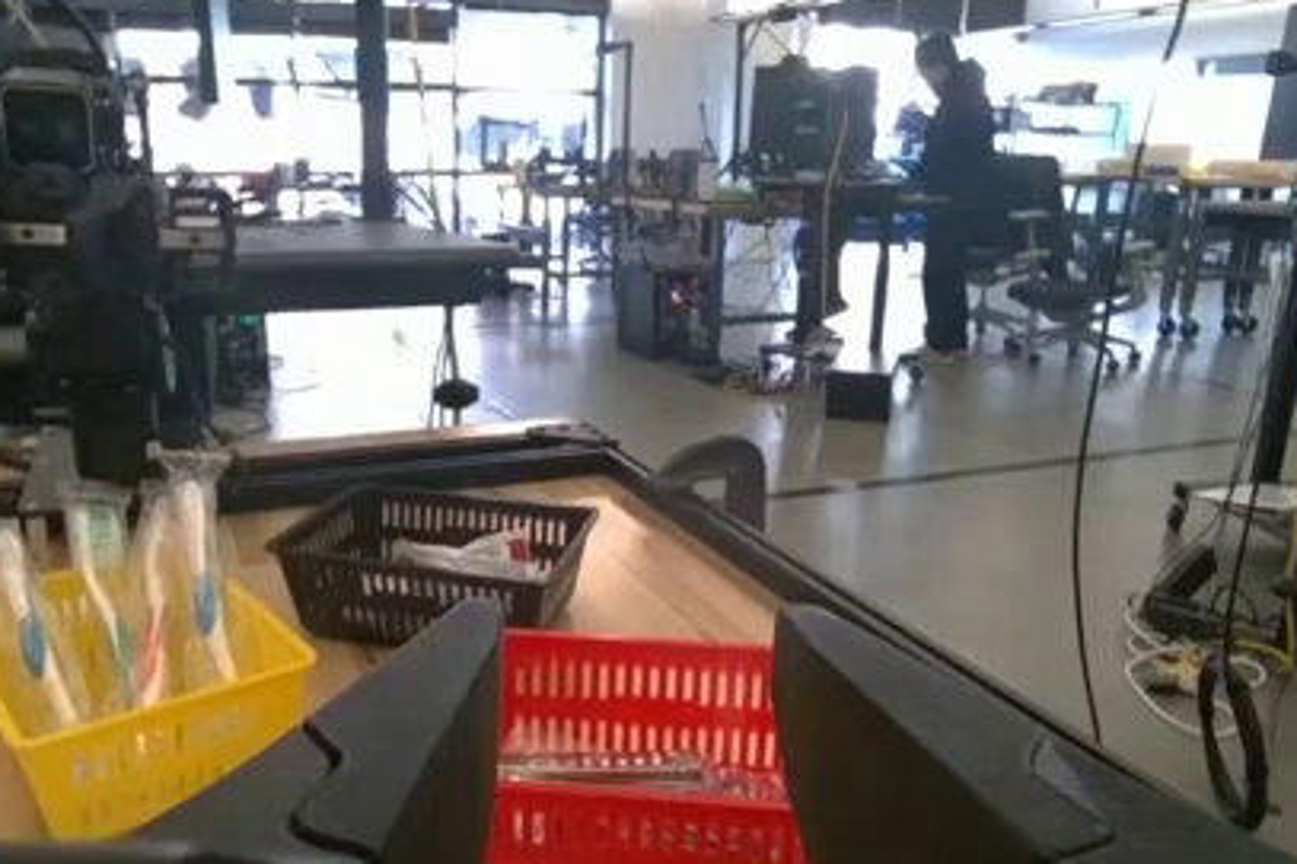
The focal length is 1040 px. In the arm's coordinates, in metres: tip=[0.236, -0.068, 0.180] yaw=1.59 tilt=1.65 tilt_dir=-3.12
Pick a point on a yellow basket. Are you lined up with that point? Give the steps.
Yellow basket: pixel (141, 728)
Spot straight below the gripper: below the image
Gap right in the image ≈ -0.161 m
Gap up in the image ≈ 0.236 m
Image right, in the arm's axes = (cos(yaw), sin(yaw)) = (cos(1.59), sin(1.59)) = (-0.019, 1.000)
Image up, in the arm's axes = (-sin(yaw), cos(yaw)) = (-1.000, -0.019)
Move = gap right · image right + gap up · image up = -0.161 · (-0.019, 1.000) + 0.236 · (-1.000, -0.019) = (-0.233, -0.165) m
New position = tip + move = (0.236, -0.068) + (-0.233, -0.165) = (0.003, -0.233) m
Distance to move = √((-0.233)² + (-0.165)²) = 0.286 m
Lined up (within 0.02 m)? 0.286 ≥ 0.02, so no
